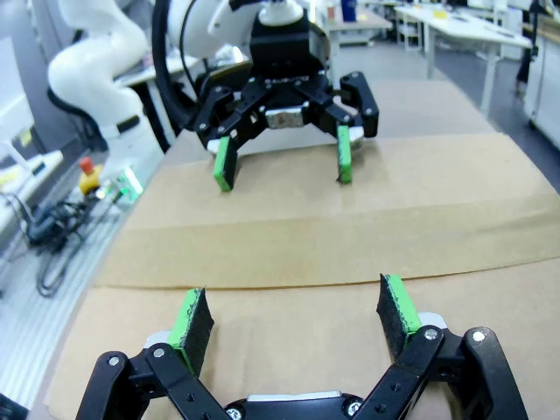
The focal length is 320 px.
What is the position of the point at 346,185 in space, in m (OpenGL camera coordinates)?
(0.047, 0.024, -0.221)

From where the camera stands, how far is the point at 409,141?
0.249 m

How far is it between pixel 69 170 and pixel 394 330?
324.7 cm

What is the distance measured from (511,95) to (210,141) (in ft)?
12.036

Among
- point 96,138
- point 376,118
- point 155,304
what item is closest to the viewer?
point 155,304

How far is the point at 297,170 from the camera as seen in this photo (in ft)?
0.804

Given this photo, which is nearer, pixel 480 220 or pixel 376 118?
pixel 480 220

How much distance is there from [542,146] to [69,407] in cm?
283.4

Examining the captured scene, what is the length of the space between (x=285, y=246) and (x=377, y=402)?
0.125 meters

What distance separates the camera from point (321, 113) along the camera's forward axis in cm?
24.6

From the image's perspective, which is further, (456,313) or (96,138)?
(96,138)

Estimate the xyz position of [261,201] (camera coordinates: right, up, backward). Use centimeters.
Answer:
(-1.4, 1.2, -22.4)

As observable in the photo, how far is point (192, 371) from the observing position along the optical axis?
0.106 metres

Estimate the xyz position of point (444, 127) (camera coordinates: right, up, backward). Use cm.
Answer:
(27.6, 15.5, -47.2)

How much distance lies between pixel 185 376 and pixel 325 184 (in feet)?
0.556

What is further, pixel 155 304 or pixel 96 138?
pixel 96 138

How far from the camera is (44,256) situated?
24.62 inches

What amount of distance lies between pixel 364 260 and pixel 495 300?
0.075 meters

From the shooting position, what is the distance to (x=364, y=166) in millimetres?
233

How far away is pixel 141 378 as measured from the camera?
0.303ft

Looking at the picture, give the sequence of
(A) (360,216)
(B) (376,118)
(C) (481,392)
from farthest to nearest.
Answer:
(B) (376,118)
(A) (360,216)
(C) (481,392)

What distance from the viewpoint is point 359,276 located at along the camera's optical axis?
6.35 inches

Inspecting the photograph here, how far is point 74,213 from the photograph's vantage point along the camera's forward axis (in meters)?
0.684
